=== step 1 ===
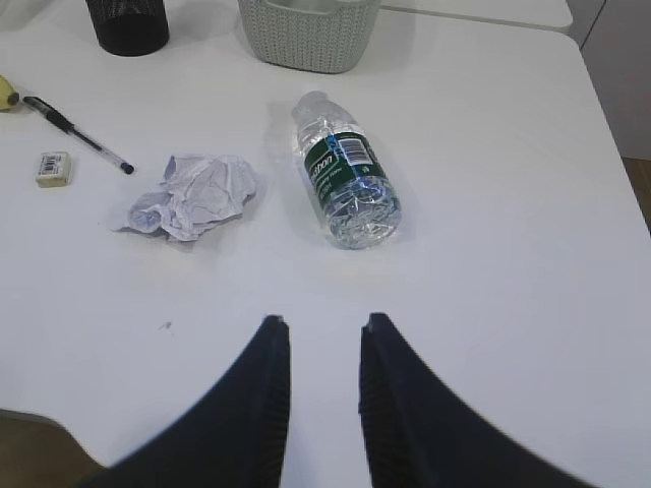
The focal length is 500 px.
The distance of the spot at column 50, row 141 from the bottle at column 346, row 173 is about 28.7 cm.
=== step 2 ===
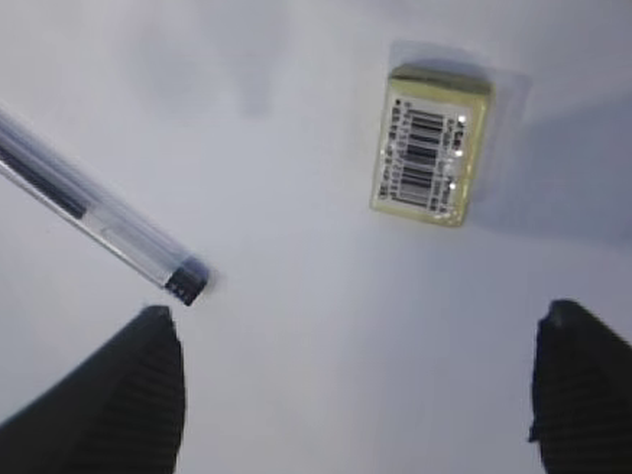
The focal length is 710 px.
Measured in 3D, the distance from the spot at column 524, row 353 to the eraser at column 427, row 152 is 6.5 cm.
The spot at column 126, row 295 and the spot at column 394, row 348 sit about 8.0 cm from each other.
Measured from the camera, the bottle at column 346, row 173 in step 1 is 39.5 cm away.
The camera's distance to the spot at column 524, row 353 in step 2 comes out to 18.3 cm.
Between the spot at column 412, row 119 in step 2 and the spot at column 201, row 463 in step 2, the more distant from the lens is the spot at column 201, row 463 in step 2.
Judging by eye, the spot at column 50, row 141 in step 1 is 47.1 cm from the camera.
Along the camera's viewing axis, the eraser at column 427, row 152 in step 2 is 15.2 cm out.
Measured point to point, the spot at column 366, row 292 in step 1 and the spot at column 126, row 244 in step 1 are 19.7 cm apart.
